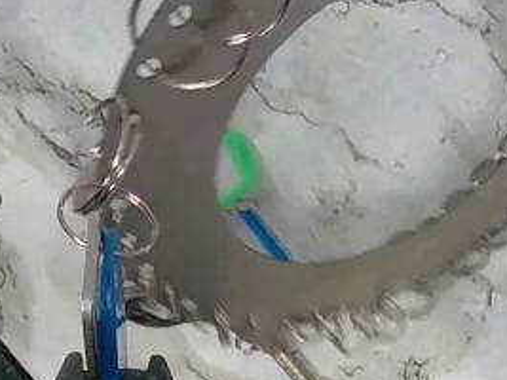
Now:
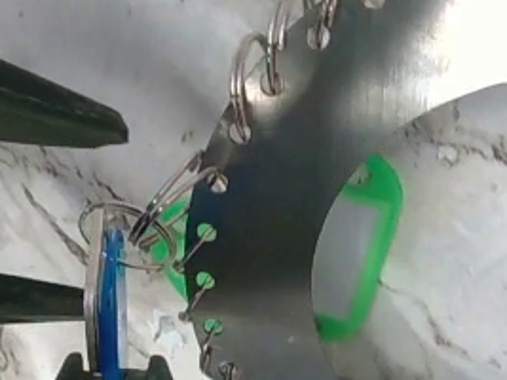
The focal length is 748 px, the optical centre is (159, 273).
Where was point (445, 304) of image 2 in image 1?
[356, 125]
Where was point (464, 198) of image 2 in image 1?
[357, 38]
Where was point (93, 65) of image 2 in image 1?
out of view
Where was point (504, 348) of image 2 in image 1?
[404, 150]
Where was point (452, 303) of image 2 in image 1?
[361, 123]
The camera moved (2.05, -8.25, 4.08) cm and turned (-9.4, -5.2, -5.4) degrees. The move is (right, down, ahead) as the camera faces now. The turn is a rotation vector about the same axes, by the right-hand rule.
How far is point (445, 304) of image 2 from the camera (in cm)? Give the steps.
Match in image 1: (356, 125)
Lens distortion: small
With the camera's turn undone = (356, 125) rotated by (9.4, 5.2, 5.4) degrees = (462, 10)
Parallax in y = 10 - 304 = -294 px
Pixels from centre = 10 - 273 = -263 px
Depth = (focal length * move down - pixels from centre * move ahead) / parallax = (748 * (-8.25) - (-263) * 4.08) / (-294) = (-6171 - (-1073.04)) / (-294) = -5097.96 / (-294) = 17.3 cm
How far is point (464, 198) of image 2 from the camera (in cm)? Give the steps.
Match in image 1: (357, 38)
Lens distortion: small
With the camera's turn undone = (357, 38) rotated by (9.4, 5.2, 5.4) degrees = (478, -90)
Parallax in y = -90 - 198 = -288 px
Pixels from centre = -90 - 273 = -363 px
Depth = (focal length * move down - pixels from centre * move ahead) / parallax = (748 * (-8.25) - (-363) * 4.08) / (-288) = (-6171 - (-1481.04)) / (-288) = -4689.96 / (-288) = 16.3 cm
